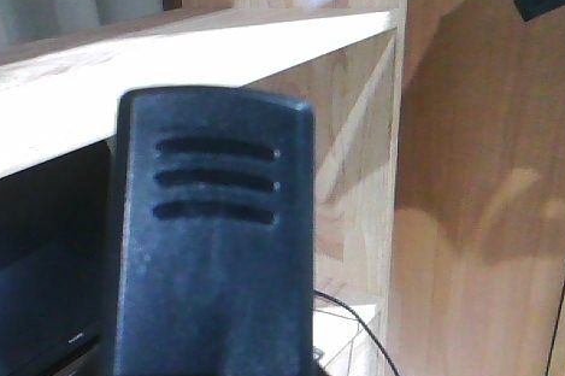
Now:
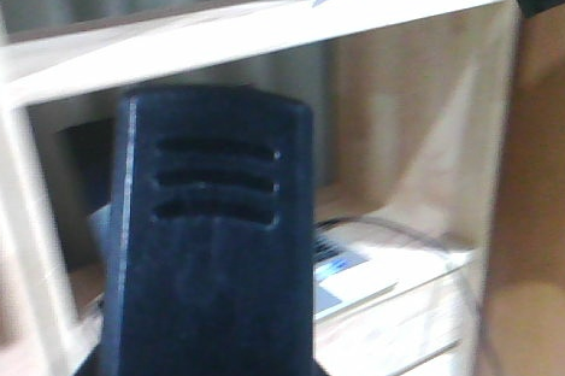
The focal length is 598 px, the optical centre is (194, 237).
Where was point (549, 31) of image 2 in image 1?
[425, 59]
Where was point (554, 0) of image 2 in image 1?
moved
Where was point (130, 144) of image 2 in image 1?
moved
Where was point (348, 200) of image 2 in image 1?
hidden
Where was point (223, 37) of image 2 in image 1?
[97, 96]
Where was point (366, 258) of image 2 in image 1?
hidden
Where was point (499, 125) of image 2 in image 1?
[394, 165]
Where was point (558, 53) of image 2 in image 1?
[436, 82]
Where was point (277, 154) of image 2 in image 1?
moved
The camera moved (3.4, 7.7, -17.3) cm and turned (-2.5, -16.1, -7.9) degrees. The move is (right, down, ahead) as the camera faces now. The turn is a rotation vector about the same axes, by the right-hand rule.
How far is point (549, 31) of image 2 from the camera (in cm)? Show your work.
Same point in image 1: (425, 59)
Lens distortion: small
With the camera's turn undone = (425, 59) rotated by (2.5, 16.1, 7.9) degrees = (684, 48)
Shift in x = 684 - 549 = 135 px
Pixels from centre = 684 - 194 = 490 px
Depth = (focal length * move right - pixels from centre * move ahead) / shift = (598 * 3.4 - 490 * (-17.3)) / 135 = (2033.2 - (-8477)) / 135 = 10510.2 / 135 = 77.9 cm
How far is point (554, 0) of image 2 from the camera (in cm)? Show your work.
Same point in image 1: it moved, so can't triangulate
Depth by eye ~ 40.1 cm
